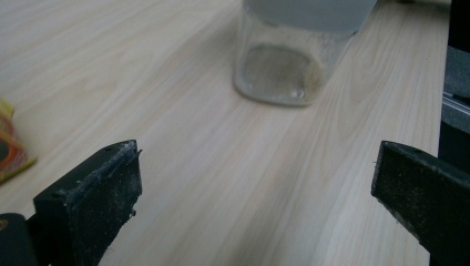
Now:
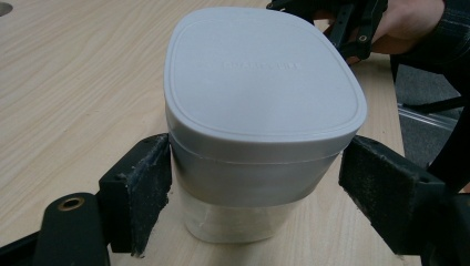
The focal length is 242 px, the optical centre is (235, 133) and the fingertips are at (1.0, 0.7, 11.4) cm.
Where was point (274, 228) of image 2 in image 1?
[310, 94]
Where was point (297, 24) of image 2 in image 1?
out of view
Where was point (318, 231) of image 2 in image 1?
[347, 114]
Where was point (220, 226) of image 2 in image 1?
[265, 72]
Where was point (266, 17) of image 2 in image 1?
out of view
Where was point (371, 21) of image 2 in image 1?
out of view
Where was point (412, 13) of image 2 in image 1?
out of view
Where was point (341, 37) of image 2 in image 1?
out of view
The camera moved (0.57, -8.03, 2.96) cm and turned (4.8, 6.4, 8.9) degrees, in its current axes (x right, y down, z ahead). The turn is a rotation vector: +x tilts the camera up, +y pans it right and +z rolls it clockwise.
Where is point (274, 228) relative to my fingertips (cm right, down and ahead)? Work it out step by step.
Match in image 1: (310, 94)
Lens distortion: small
Without the rotation = (310, 94) rotated by (-4.8, -6.4, -8.9) degrees = (276, 107)
Disparity in y = 107 - 228 = -121 px
Pixels from centre = 107 - 133 = -26 px
Depth = (focal length · move down - pixels from centre · move ahead) / disparity = (242 · (-8.03) - (-26) · 2.96) / (-121) = (-1943.26 - (-76.96)) / (-121) = -1866.3 / (-121) = 15.4 cm
Right of the camera ≈ 2.5 cm
Down from the camera ≈ 6.2 cm
Offset = (right, down, depth) - fingertips = (2.5, 6.2, 15.4) - (1.0, 0.7, 11.4) = (1.5, 5.5, 4.0) cm
Would closing now pinch that exact spot? no
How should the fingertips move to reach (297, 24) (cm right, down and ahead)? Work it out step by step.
Match in image 1: out of view, so can't triangulate
Estimated depth ≈ 10.3 cm
Right of the camera = (x - centre x) · depth / focal length = (297 - 235) · 10.3 / 242 = 2.6 cm
Down from the camera = (y - centre y) · depth / focal length = (24 - 133) · 10.3 / 242 = -4.6 cm
Offset = (right, down, depth) - fingertips = (2.6, -4.6, 10.3) - (1.0, 0.7, 11.4) = (1.6, -5.3, -1.1) cm
Would closing now pinch that exact spot? no
